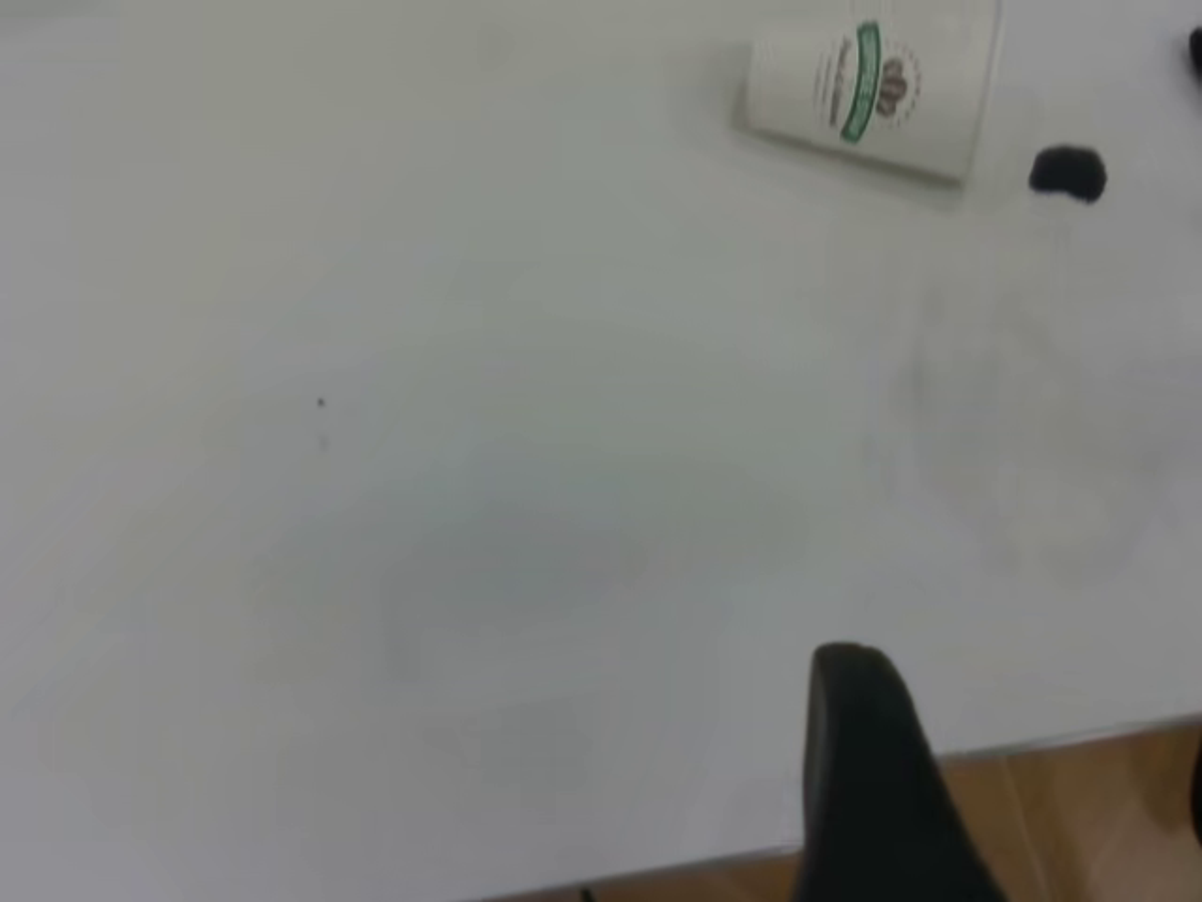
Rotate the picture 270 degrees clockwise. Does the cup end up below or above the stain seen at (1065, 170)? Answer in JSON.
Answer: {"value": "below"}
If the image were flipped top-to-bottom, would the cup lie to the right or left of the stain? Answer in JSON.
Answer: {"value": "left"}
